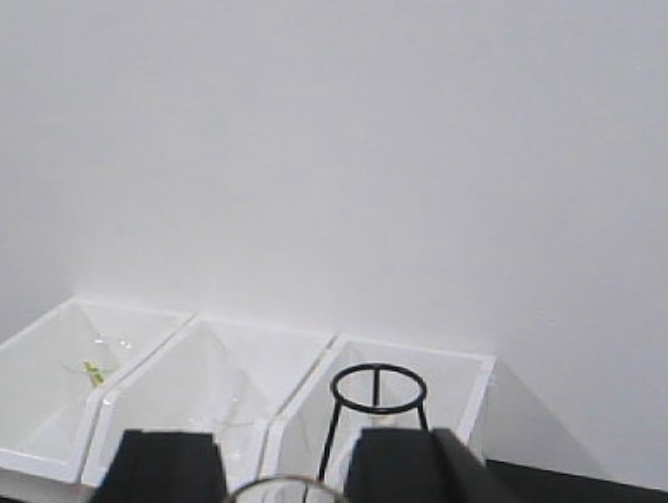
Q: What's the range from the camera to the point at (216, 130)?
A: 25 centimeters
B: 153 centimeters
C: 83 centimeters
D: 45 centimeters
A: C: 83 centimeters
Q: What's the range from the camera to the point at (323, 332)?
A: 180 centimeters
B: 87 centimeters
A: B: 87 centimeters
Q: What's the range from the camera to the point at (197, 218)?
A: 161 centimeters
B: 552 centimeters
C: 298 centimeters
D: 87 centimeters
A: D: 87 centimeters
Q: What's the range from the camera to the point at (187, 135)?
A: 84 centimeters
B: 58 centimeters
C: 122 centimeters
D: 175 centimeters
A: A: 84 centimeters
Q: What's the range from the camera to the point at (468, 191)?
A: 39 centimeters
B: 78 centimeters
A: B: 78 centimeters
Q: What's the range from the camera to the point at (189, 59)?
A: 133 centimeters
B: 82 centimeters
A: B: 82 centimeters
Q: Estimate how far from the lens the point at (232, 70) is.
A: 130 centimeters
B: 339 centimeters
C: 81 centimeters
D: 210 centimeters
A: C: 81 centimeters
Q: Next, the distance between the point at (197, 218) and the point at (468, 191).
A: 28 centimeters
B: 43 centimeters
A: A: 28 centimeters
